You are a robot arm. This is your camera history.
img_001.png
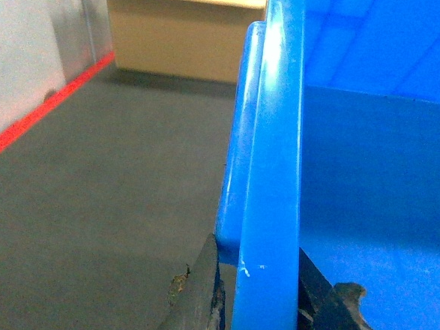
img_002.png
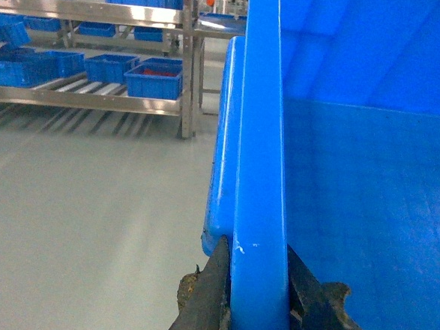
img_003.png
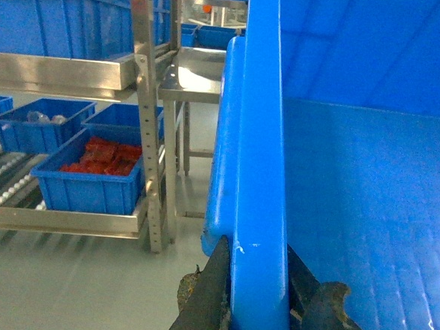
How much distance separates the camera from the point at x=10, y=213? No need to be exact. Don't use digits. one hundred seven centimetres
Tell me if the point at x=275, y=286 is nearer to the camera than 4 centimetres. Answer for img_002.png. no
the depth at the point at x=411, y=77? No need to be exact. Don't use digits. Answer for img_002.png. twenty-nine centimetres
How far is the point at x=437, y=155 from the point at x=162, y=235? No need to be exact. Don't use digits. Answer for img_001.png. thirty-nine centimetres
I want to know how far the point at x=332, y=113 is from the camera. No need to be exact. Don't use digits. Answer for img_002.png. thirty-one centimetres
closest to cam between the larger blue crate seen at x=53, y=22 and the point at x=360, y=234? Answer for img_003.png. the point at x=360, y=234
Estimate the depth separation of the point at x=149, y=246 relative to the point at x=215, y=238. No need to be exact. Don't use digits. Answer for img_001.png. thirty-eight centimetres
